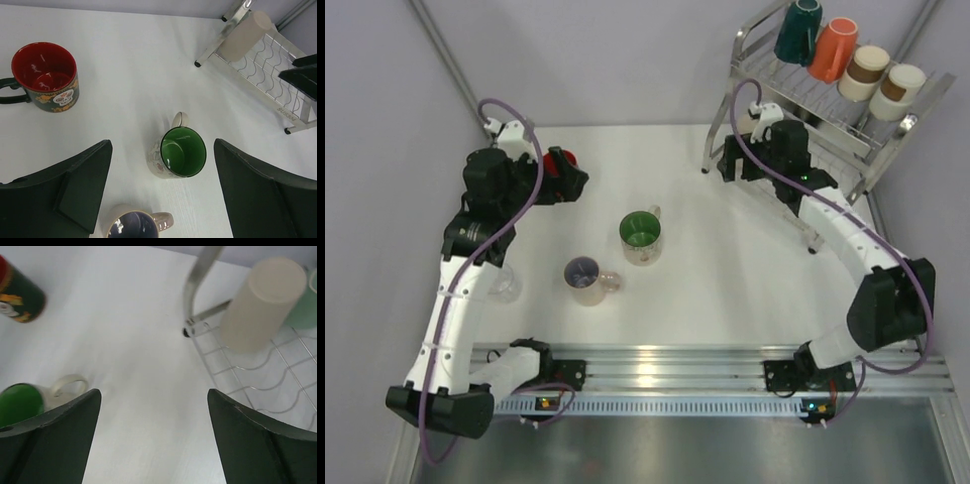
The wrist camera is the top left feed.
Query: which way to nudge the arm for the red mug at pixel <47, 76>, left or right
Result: left
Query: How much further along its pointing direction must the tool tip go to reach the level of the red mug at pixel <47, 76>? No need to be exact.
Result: approximately 11 in
